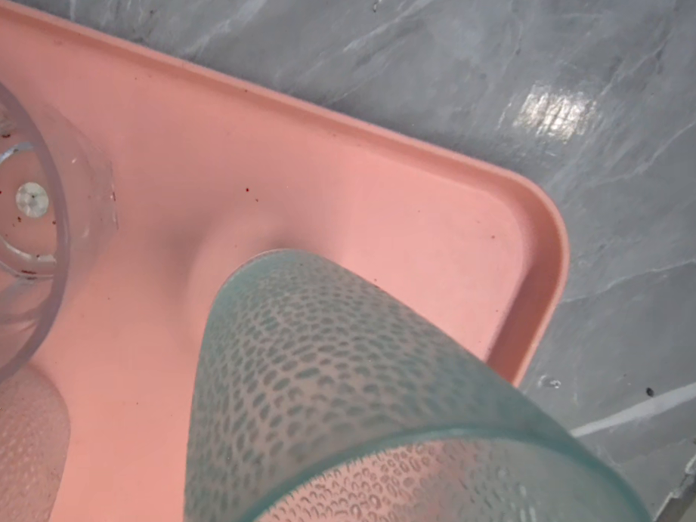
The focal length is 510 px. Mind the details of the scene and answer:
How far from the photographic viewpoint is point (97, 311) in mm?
194

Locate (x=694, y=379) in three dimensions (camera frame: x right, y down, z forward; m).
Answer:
(0.129, 0.045, 0.250)

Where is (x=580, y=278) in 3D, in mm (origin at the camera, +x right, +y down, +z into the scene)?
(84, 7, 233)

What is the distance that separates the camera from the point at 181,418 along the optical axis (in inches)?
8.23

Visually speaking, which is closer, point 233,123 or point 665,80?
point 233,123

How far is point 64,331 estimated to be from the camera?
192mm

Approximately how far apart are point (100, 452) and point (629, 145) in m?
0.239

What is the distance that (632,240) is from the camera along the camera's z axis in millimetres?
234

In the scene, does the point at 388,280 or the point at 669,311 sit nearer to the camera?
the point at 388,280

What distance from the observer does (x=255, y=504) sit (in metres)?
0.071

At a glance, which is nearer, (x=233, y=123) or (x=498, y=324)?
(x=233, y=123)

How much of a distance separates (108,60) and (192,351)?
0.114 metres

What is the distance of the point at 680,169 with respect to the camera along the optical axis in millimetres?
232

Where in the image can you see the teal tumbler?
(388, 466)

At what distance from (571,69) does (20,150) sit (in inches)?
8.21

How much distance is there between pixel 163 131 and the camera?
0.187m

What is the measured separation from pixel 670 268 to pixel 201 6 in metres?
0.201

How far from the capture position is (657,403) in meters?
0.249
